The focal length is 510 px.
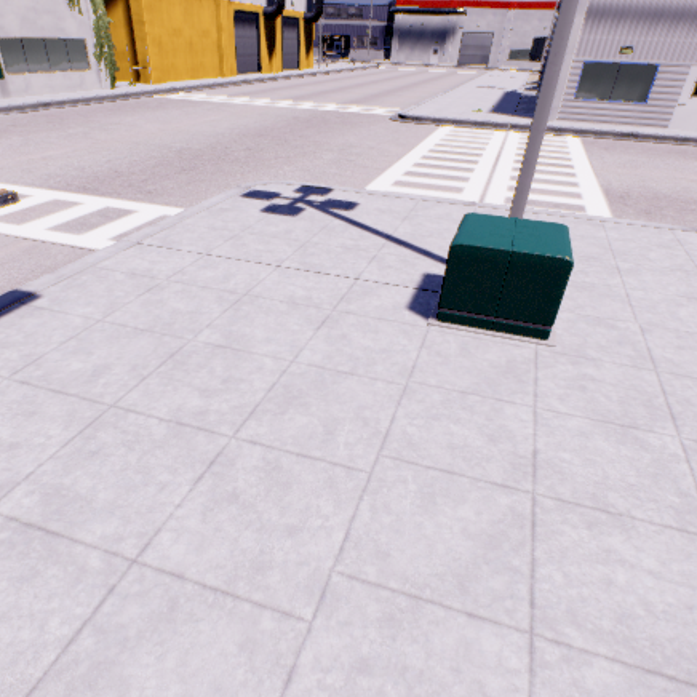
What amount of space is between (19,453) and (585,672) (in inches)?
170

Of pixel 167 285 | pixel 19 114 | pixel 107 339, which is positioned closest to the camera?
pixel 107 339

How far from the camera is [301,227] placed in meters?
9.73

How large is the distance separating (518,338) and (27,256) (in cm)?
784

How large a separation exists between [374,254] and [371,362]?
3429 mm

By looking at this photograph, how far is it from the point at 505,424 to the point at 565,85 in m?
25.9

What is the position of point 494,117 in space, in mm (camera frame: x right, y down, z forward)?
(6957, -10918, 26972)

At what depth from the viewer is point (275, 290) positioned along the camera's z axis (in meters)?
7.21

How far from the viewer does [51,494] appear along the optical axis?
360 centimetres

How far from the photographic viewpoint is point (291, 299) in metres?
6.96

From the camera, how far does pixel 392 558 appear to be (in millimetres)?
3325

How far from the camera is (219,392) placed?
4.94m

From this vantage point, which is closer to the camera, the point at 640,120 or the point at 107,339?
the point at 107,339

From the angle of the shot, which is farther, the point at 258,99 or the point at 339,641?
the point at 258,99

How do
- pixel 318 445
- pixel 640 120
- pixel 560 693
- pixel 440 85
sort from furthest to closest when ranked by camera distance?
pixel 440 85
pixel 640 120
pixel 318 445
pixel 560 693

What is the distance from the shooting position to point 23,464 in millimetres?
3859

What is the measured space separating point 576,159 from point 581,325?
48.4ft

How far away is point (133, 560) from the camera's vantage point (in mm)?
3157

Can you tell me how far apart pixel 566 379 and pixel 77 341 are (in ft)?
17.6

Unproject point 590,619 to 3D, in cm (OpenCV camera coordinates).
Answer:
(148, 167, 305)

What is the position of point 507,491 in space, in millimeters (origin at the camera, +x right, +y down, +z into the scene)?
(1237, 1144, 3985)

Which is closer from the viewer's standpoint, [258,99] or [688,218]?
[688,218]

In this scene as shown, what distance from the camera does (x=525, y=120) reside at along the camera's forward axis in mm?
26332
